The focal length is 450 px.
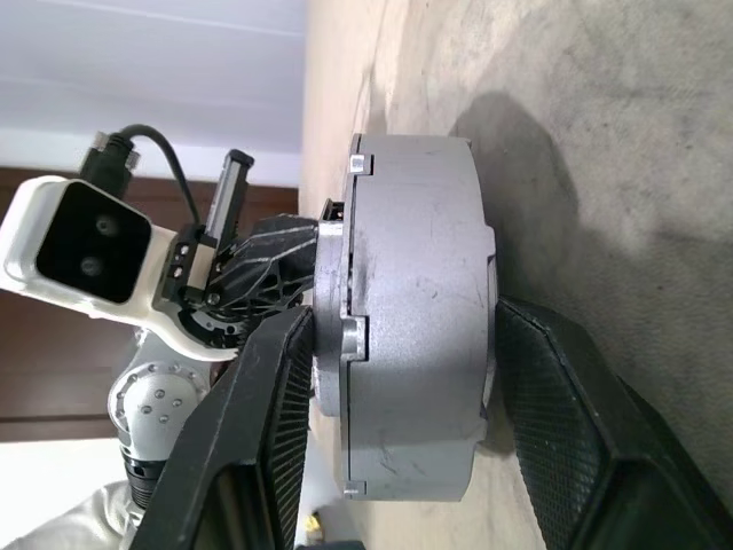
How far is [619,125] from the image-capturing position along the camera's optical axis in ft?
0.273

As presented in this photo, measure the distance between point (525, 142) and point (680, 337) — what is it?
0.193 feet

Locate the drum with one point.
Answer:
[418,206]

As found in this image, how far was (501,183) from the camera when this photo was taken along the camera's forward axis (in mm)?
122

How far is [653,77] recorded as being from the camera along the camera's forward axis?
76mm

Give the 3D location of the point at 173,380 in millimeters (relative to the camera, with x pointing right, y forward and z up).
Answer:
(-114, 275, -65)

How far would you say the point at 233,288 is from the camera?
0.181 m

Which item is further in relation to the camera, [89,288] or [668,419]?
[89,288]

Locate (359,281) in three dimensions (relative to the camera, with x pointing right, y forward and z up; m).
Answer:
(0.000, 0.090, -0.001)

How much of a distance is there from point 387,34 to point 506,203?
0.155 m

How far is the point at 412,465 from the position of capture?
0.096m

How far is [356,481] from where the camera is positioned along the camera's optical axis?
3.90 inches

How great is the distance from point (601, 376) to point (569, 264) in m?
0.031

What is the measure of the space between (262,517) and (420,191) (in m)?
0.070

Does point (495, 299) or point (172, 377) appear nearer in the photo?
point (495, 299)

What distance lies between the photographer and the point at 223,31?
868 millimetres

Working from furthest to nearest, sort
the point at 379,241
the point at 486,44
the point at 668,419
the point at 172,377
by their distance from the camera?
1. the point at 172,377
2. the point at 486,44
3. the point at 379,241
4. the point at 668,419

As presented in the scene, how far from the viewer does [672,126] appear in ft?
0.239
